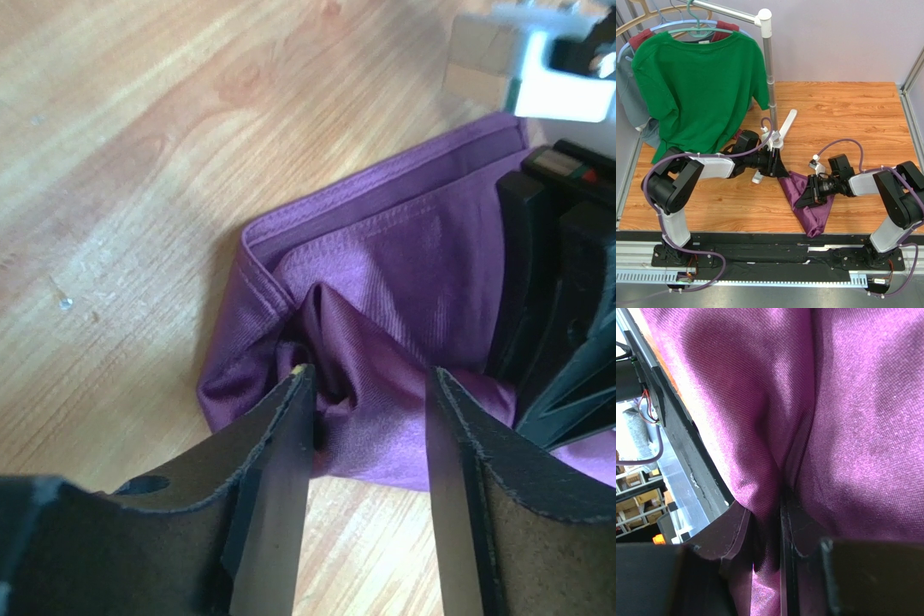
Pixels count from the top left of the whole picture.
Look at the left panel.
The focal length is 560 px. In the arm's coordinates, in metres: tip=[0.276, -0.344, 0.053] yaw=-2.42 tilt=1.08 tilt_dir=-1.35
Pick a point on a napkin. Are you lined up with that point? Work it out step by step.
Napkin: at (396, 269)
Spot straight below the gripper: (276, 370)
Offset right in the picture ≈ 0.054 m
Offset up in the picture ≈ 0.037 m
Picture right, in the arm's axes = (cos(yaw), sin(yaw)) = (cos(-2.42), sin(-2.42)) = (-0.751, -0.661)
Picture up, in the arm's axes = (-sin(yaw), cos(yaw)) = (0.661, -0.751)
Move = offset right × picture right + offset up × picture up = 0.054 × (-0.751, -0.661) + 0.037 × (0.661, -0.751) = (-0.016, -0.063) m
New position = tip + move = (0.276, -0.344) + (-0.016, -0.063) = (0.260, -0.407) m
Distance to move = √((-0.016)² + (-0.063)²) = 0.065 m
Lined up (within 0.02 m)? 0.065 ≥ 0.02, so no
